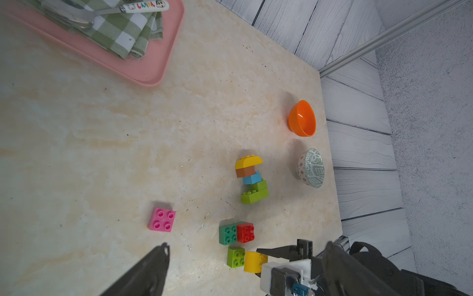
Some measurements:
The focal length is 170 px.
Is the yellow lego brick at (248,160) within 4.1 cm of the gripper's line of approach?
nope
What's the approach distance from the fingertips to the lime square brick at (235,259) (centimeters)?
approximately 14.9 cm
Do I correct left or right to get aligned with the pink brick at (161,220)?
left
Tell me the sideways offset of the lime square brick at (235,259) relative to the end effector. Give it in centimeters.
1.4 cm left
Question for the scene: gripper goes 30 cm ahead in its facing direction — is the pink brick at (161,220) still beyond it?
nope
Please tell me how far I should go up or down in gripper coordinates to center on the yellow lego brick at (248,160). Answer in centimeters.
9.1 cm down
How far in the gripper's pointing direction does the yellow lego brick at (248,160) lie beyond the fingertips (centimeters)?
approximately 27.0 cm
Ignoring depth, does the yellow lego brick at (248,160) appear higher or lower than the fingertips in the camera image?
higher
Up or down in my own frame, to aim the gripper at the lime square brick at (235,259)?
down
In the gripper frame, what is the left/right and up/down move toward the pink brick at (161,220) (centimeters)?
12.8 cm left, 11.5 cm down
